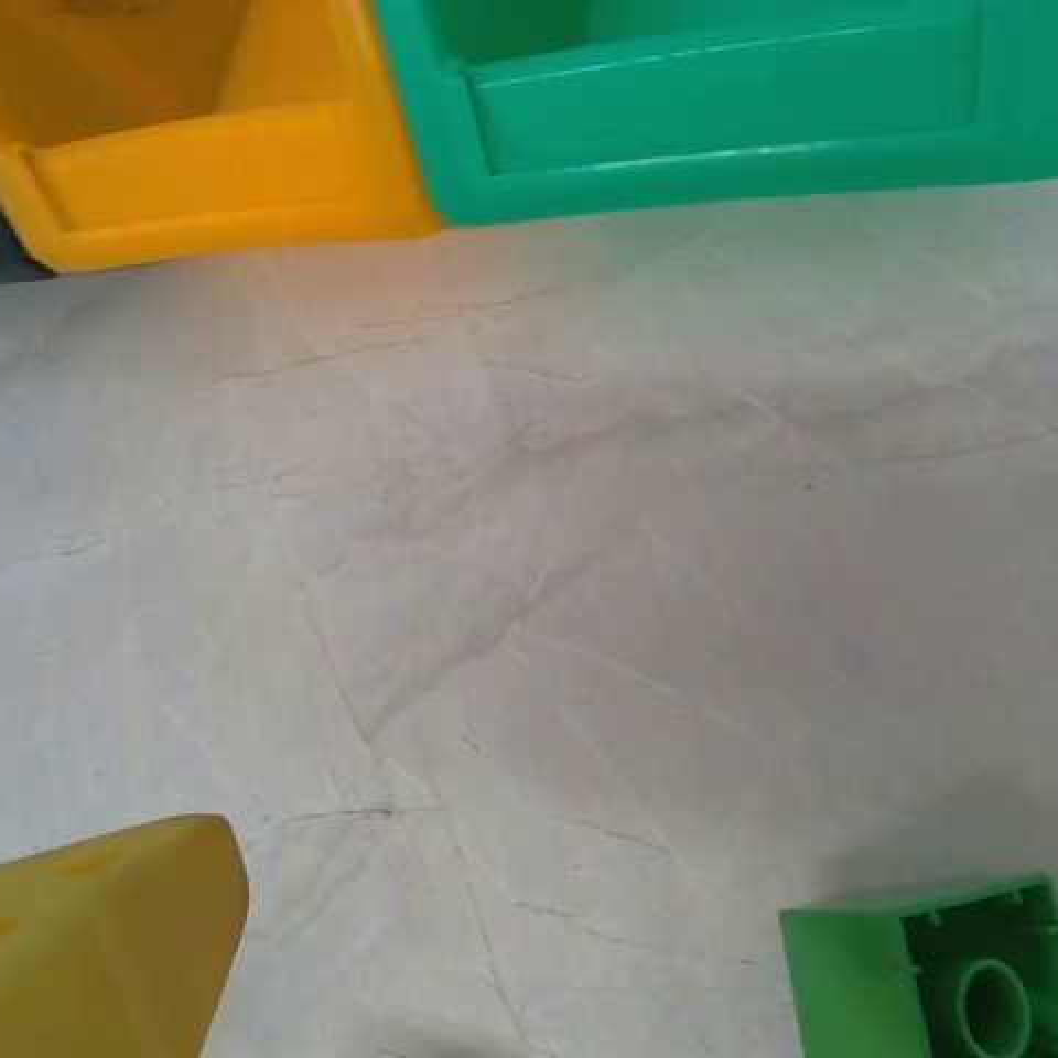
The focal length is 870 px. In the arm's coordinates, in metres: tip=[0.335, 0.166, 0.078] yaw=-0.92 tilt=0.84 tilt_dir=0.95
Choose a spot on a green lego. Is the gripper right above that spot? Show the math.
Green lego: at (946, 970)
Going straight down, the gripper lands at: (789, 846)
Gap right in the picture ≈ 0.026 m
Gap up in the picture ≈ -0.016 m
Picture right, in the arm's axes = (cos(yaw), sin(yaw)) = (cos(-0.92), sin(-0.92)) = (0.606, -0.796)
Picture up, in the arm's axes = (-sin(yaw), cos(yaw)) = (0.796, 0.606)
Move = gap right · picture right + gap up · picture up = 0.026 · (0.606, -0.796) + (-0.016) · (0.796, 0.606) = (0.003, -0.030) m
Target = tip + move = (0.335, 0.166) + (0.003, -0.030) = (0.338, 0.136) m
Distance to move = √(0.003² + (-0.030)²) = 0.030 m
Lined up (within 0.02 m)? 0.030 ≥ 0.02, so no
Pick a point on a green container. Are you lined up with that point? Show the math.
Green container: at (549, 109)
Going straight down, the gripper lands at: (789, 846)
Gap right in the picture ≈ -0.029 m
Gap up in the picture ≈ 0.130 m
Picture right, in the arm's axes = (cos(yaw), sin(yaw)) = (cos(-0.92), sin(-0.92)) = (0.606, -0.796)
Picture up, in the arm's axes = (-sin(yaw), cos(yaw)) = (0.796, 0.606)
Move = gap right · picture right + gap up · picture up = -0.029 · (0.606, -0.796) + 0.130 · (0.796, 0.606) = (0.086, 0.102) m
Target = tip + move = (0.335, 0.166) + (0.086, 0.102) = (0.421, 0.268) m
Distance to move = √(0.086² + 0.102²) = 0.133 m
Lined up (within 0.02 m)? 0.133 ≥ 0.02, so no
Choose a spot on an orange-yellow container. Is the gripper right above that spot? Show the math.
Orange-yellow container: at (201, 142)
Going straight down, the gripper lands at: (789, 846)
Gap right in the picture ≈ -0.113 m
Gap up in the picture ≈ 0.147 m
Picture right, in the arm's axes = (cos(yaw), sin(yaw)) = (cos(-0.92), sin(-0.92)) = (0.606, -0.796)
Picture up, in the arm's axes = (-sin(yaw), cos(yaw)) = (0.796, 0.606)
Move = gap right · picture right + gap up · picture up = -0.113 · (0.606, -0.796) + 0.147 · (0.796, 0.606) = (0.049, 0.179) m
Target = tip + move = (0.335, 0.166) + (0.049, 0.179) = (0.384, 0.345) m
Distance to move = √(0.049² + 0.179²) = 0.186 m
Lined up (within 0.02 m)? 0.186 ≥ 0.02, so no
